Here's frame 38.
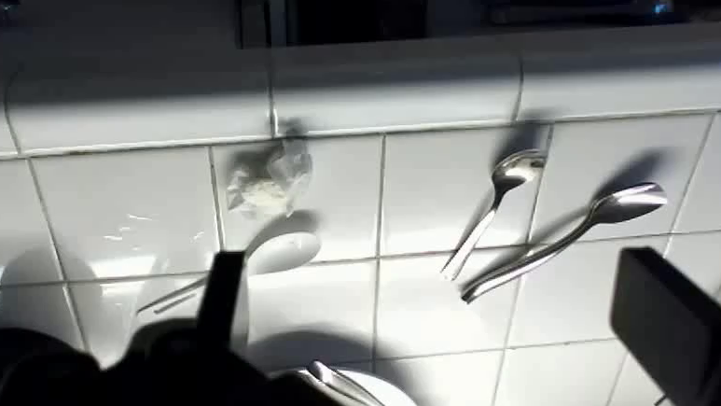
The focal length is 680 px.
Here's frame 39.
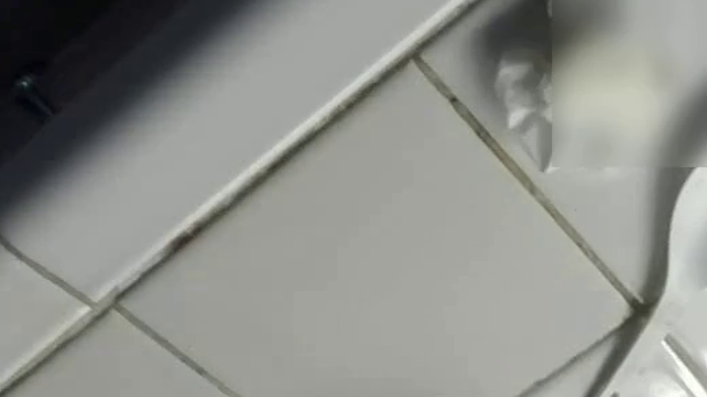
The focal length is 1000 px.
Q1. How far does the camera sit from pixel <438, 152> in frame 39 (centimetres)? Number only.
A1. 27.1

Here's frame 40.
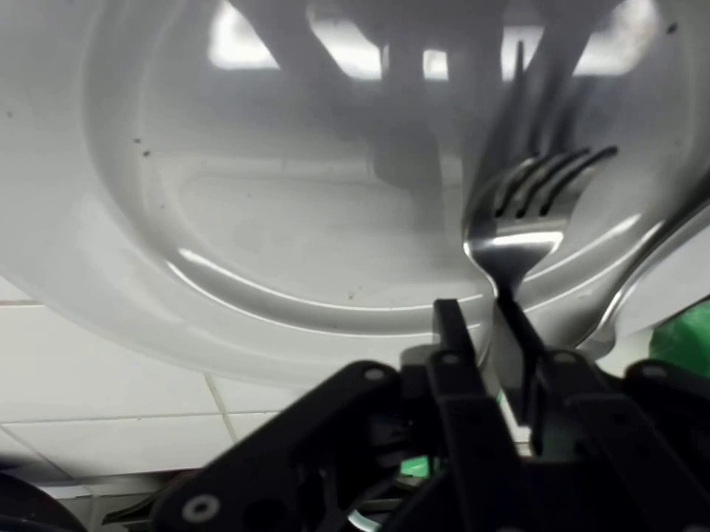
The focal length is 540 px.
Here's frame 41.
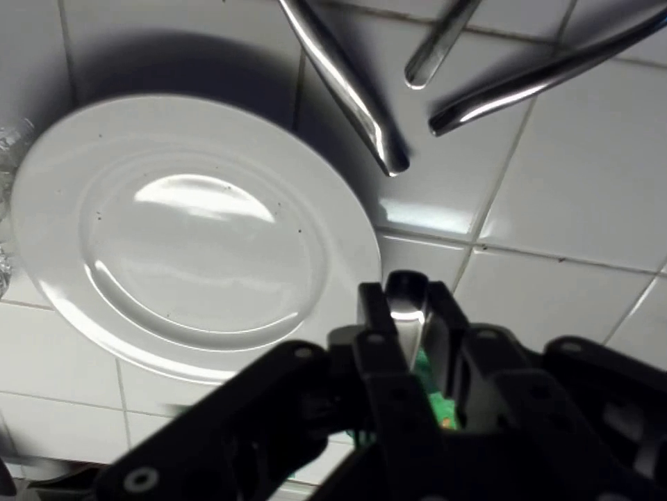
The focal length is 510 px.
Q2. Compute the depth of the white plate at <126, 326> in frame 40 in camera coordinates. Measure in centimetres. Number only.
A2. 16.7

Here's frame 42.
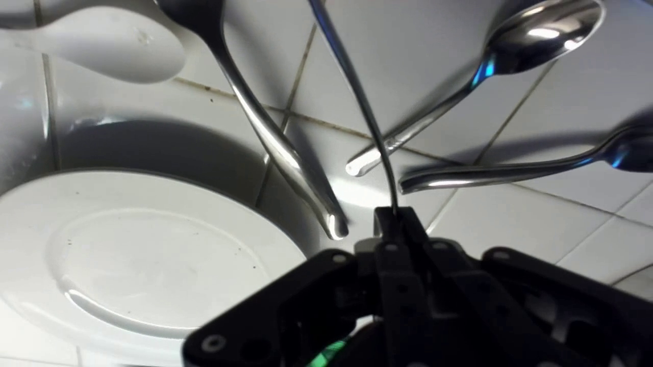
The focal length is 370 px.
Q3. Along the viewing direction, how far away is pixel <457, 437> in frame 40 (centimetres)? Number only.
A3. 9.1

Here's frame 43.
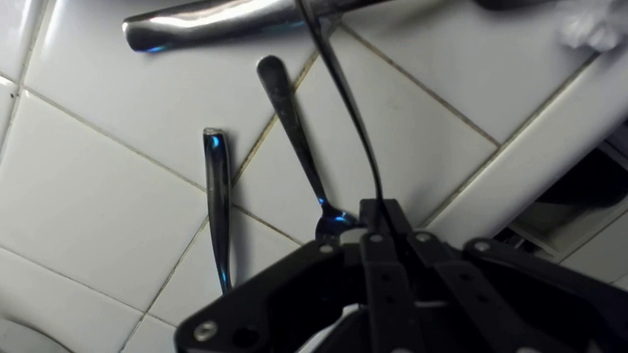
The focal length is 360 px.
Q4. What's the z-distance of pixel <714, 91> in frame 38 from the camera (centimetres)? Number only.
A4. 45.7

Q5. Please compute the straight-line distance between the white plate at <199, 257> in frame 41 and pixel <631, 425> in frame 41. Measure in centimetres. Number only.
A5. 24.6

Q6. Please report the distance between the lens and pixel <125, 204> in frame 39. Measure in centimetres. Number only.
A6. 28.5

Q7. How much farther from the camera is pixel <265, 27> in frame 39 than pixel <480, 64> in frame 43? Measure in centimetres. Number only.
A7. 9.6

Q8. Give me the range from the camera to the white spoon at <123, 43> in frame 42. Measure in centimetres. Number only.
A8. 15.9

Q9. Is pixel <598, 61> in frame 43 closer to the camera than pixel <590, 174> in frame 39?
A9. yes

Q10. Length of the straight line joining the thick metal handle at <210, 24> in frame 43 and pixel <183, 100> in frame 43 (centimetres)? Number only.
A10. 4.0

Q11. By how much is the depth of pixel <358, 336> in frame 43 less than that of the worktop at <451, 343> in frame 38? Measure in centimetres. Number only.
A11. 48.5

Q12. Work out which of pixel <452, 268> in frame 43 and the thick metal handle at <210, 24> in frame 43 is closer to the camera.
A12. pixel <452, 268> in frame 43

